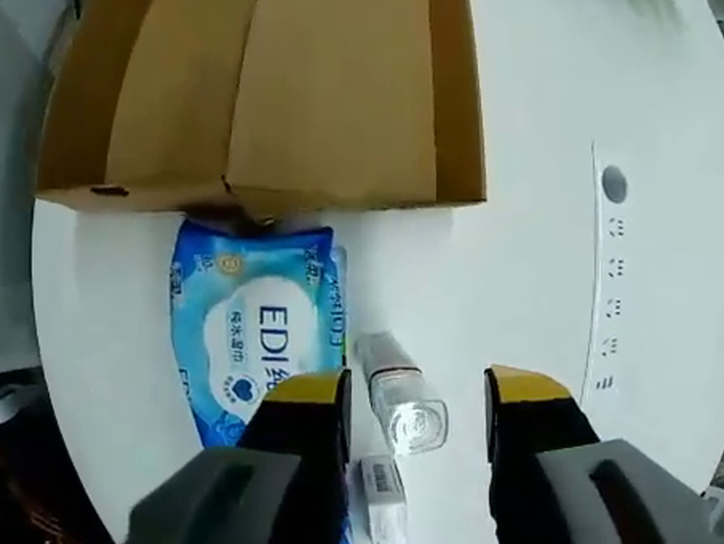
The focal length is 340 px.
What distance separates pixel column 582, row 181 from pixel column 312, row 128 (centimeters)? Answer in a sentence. The 3D distance between pixel column 582, row 181 and pixel column 312, row 128 comes to 24.9 centimetres.
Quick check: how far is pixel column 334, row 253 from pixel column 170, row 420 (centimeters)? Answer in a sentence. Taking depth into account, pixel column 334, row 253 and pixel column 170, row 420 are 21.4 centimetres apart.
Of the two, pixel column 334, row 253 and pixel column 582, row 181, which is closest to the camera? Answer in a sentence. From the camera's viewpoint, the closer of pixel column 334, row 253 and pixel column 582, row 181 is pixel column 334, row 253.
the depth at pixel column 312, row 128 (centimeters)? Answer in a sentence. The photo places pixel column 312, row 128 at a depth of 17.6 centimetres.
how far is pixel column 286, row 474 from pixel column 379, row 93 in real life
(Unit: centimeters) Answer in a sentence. The direct distance between pixel column 379, row 93 and pixel column 286, row 474 works out to 21.4 centimetres.
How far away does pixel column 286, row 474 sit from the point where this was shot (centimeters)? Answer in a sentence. The photo places pixel column 286, row 474 at a depth of 5.9 centimetres.
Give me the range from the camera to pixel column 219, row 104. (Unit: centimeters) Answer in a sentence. From the viewpoint of this photo, pixel column 219, row 104 is 22.4 centimetres away.
